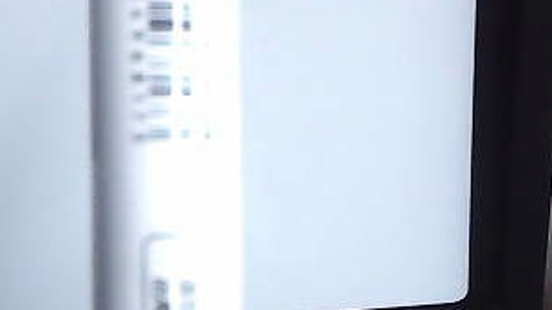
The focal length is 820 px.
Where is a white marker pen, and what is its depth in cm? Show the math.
Position in the image: (166, 83)
Opposite edges: (97, 211), (241, 210)
Size in the image = sqrt((241 - 97)^2 + (211 - 210)^2) = 144 px
True size: about 1.4 cm
Depth = focal length * true size / size in the image = 820 * 1.4 / 144 = 8.0 cm
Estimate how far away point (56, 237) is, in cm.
44.6
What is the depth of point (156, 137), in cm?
7.5
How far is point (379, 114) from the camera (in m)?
0.407
